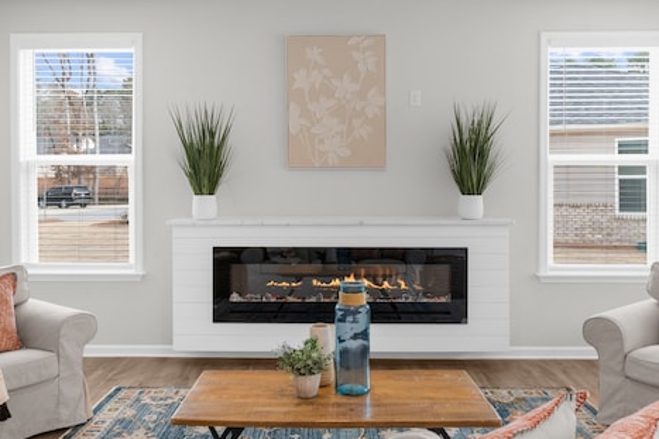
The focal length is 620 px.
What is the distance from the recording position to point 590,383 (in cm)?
409

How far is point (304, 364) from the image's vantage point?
2.51 metres

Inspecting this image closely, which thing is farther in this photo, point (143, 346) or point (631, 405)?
point (143, 346)

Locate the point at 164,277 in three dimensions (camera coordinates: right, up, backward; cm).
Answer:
(-125, -44, -473)

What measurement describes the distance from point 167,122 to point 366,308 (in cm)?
276

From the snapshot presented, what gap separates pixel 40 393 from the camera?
3.22m

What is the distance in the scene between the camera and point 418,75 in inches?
181

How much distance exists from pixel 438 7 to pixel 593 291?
244cm

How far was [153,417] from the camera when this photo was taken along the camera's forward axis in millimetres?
3482

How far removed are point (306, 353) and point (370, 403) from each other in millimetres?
318

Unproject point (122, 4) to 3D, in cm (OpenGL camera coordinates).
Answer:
(-157, 162, -461)

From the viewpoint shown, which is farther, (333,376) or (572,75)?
(572,75)

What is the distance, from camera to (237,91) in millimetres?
4634

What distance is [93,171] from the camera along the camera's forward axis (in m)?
4.76

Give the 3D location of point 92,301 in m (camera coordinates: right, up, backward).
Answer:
(-1.80, -0.62, -4.75)

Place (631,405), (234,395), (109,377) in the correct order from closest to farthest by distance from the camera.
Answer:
(234,395) < (631,405) < (109,377)

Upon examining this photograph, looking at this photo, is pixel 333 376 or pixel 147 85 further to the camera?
pixel 147 85

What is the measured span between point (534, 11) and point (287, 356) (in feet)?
11.1

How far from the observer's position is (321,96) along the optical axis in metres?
4.59

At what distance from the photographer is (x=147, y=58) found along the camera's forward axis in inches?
182

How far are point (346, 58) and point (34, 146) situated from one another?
2.49 meters

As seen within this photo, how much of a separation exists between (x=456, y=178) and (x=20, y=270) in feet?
9.51

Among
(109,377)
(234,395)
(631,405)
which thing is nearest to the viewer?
(234,395)
